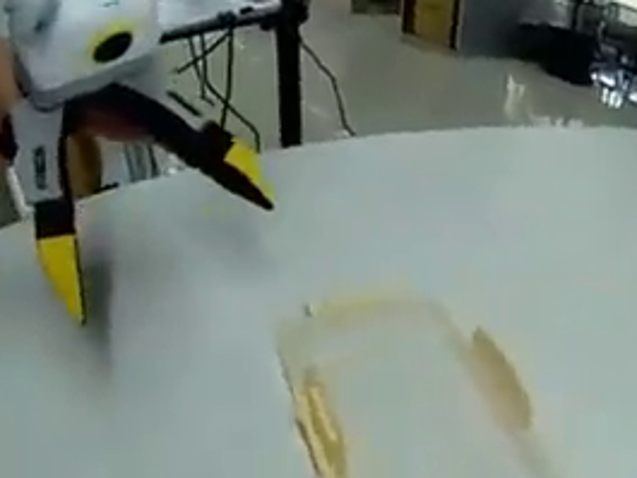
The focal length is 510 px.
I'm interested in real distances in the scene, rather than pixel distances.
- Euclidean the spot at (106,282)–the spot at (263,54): 401.2 cm.
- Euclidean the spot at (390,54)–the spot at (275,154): 390.0 cm.
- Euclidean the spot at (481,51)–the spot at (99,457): 466.7 cm.
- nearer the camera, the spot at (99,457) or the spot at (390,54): The spot at (99,457).
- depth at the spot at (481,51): 422.8 cm.
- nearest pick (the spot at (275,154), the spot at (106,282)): The spot at (106,282).
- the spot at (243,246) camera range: 39.2 cm.
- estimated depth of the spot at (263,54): 403.2 cm.
